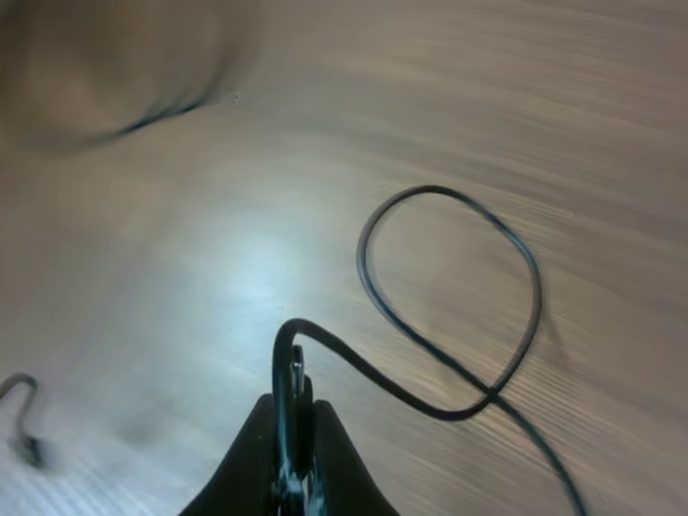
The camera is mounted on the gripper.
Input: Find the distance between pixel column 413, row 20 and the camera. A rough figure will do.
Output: approximately 338 millimeters
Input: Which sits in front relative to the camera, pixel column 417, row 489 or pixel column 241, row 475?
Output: pixel column 241, row 475
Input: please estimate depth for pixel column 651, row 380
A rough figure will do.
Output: approximately 244 millimeters
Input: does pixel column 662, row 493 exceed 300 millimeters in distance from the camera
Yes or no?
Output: no
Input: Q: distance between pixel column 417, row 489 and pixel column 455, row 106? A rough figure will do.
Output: approximately 230 millimeters
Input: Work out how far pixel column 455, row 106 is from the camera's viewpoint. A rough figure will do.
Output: approximately 310 millimeters
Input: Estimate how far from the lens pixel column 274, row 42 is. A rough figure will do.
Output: approximately 349 millimeters
